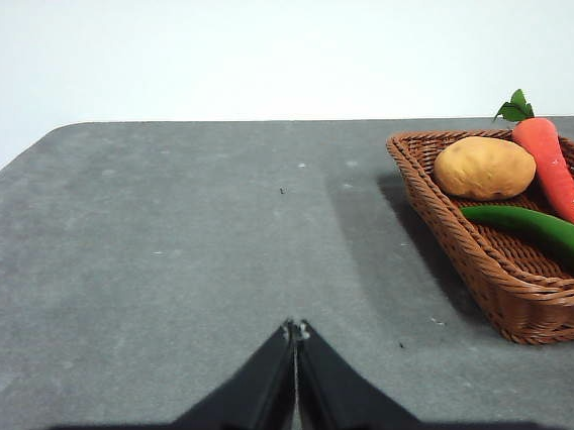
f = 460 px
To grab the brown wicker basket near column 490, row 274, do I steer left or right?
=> right
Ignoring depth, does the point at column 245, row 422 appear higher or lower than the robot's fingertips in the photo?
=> lower
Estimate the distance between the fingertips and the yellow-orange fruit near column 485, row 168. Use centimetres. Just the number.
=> 36.1
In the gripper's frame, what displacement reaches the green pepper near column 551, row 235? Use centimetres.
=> 20.0 right, then 5.0 down, then 22.6 forward
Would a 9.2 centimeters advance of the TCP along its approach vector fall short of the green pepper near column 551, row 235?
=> yes
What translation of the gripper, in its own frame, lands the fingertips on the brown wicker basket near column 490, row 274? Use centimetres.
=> 11.7 right, then 4.3 down, then 13.7 forward
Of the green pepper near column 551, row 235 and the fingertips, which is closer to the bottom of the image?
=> the fingertips
